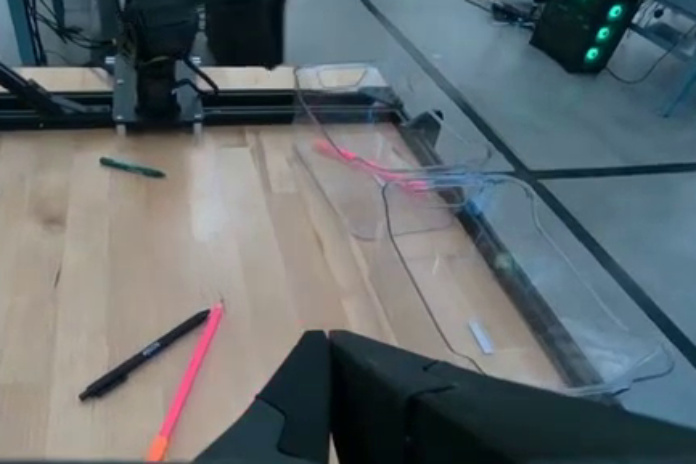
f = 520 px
(1) if the hand moves 5.1 in straight ahead, does it still fall short of the pink pencil near column 159, row 448
Write 1 for yes and 0 for no.
Solution: 1
(2) Report the horizontal and vertical correction that brings the gripper in line with the pink pencil near column 159, row 448. Answer in inches.
Solution: 4.0 in left / 8.9 in down
